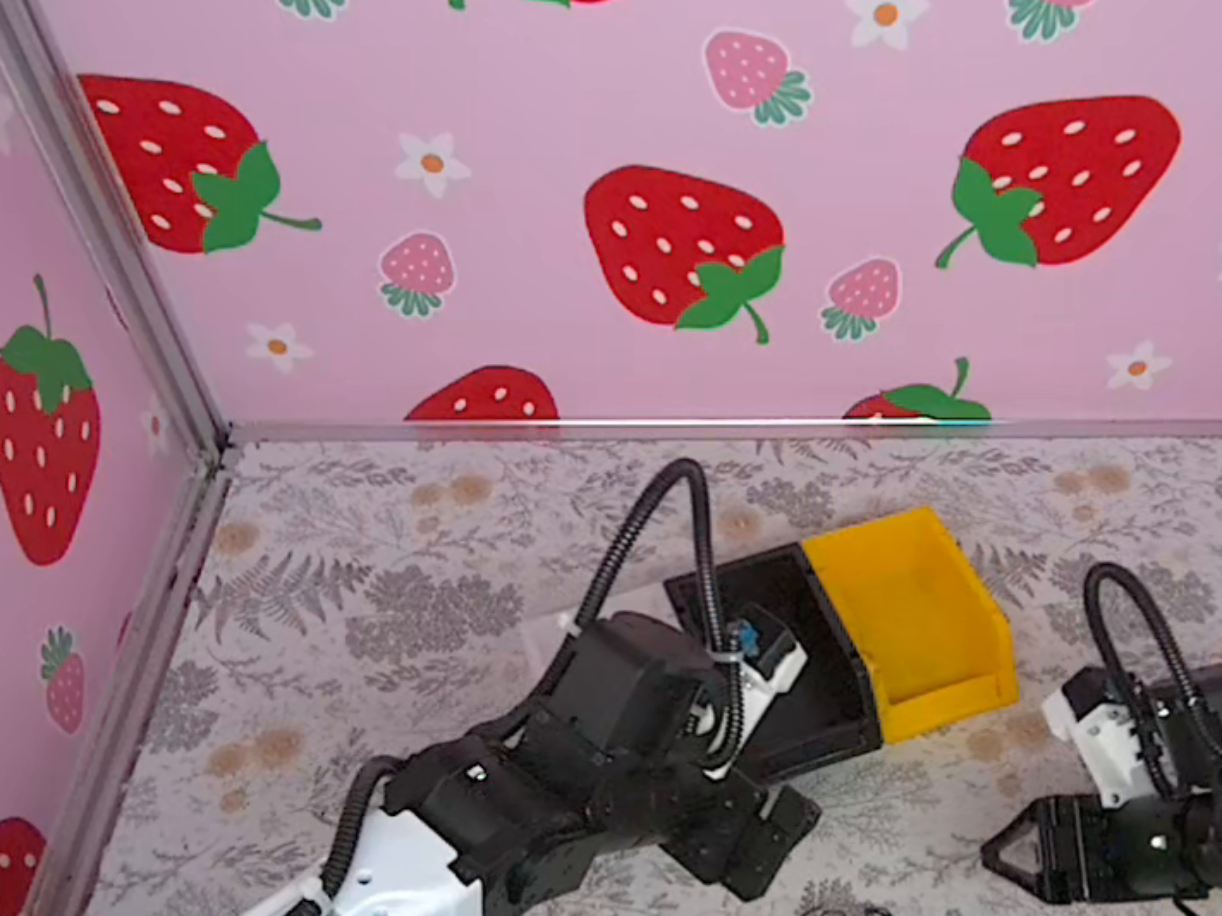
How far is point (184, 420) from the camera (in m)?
1.223
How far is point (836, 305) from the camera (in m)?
1.170
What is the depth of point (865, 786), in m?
0.986
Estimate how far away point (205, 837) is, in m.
0.965
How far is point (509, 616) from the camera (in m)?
1.102
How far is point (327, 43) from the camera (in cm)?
95.6
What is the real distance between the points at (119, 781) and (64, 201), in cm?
47.3
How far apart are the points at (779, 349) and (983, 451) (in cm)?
22.5
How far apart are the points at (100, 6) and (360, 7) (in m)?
0.193
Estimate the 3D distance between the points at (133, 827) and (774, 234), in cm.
71.4
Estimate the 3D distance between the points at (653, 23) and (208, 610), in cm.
62.4
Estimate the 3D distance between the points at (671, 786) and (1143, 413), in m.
0.784
